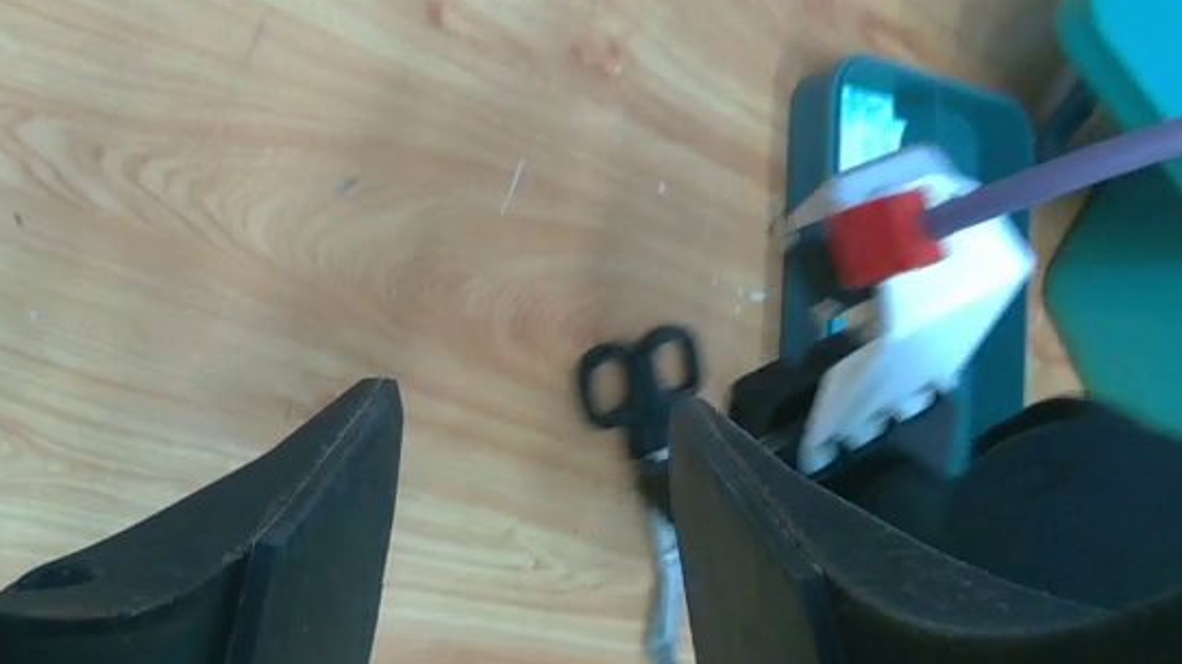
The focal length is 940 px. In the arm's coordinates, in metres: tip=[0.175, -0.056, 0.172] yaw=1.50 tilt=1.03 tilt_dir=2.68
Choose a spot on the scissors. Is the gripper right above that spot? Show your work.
Scissors: pixel (636, 414)
Where the gripper would land: (240, 368)
Offset right in the picture ≈ 0.155 m
Offset up in the picture ≈ -0.017 m
Picture right, in the arm's axes = (cos(yaw), sin(yaw)) = (cos(1.50), sin(1.50)) = (0.071, 0.997)
Picture up, in the arm's axes = (-sin(yaw), cos(yaw)) = (-0.997, 0.071)
Move = offset right × picture right + offset up × picture up = 0.155 × (0.071, 0.997) + (-0.017) × (-0.997, 0.071) = (0.028, 0.153) m
Goal = tip + move = (0.175, -0.056) + (0.028, 0.153) = (0.203, 0.097) m
Distance to move = √(0.028² + 0.153²) = 0.156 m
Lined up (within 0.02 m)? 0.156 ≥ 0.02, so no
